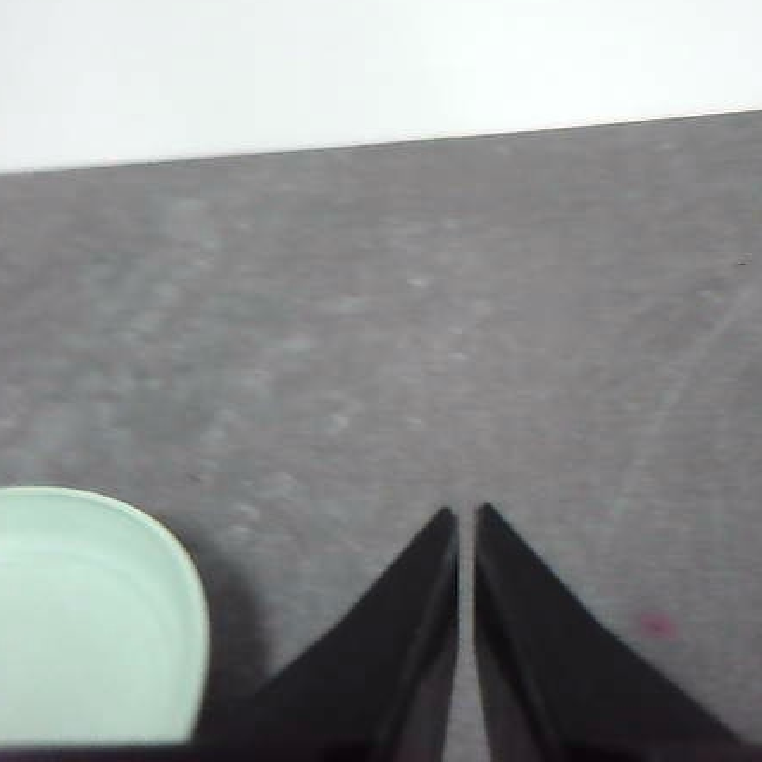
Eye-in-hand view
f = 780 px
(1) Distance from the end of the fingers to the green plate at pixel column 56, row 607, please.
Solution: The fingertips are 9 inches from the green plate.
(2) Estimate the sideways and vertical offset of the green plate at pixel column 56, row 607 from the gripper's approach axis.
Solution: It's 6 inches to the left and 5 inches down.
